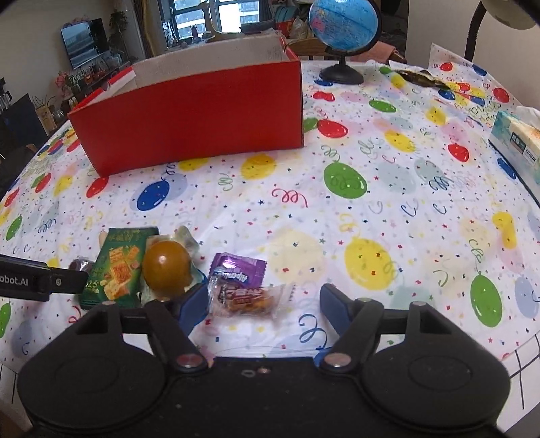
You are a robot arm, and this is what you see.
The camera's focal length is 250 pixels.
Query: Suppose someone insists the blue globe is not farther from the camera than the purple candy packet @ (242, 271). Are they wrong or right?
Result: wrong
Query: A pointer held at the blue globe should indicate the purple candy packet @ (242, 271). Which way in the image does it aim horizontally, right or left?
Result: left
Query: Sweeping across the image from its left edge, which of the purple candy packet @ (242, 271) or the blue globe would the gripper draw level with first?
Result: the purple candy packet
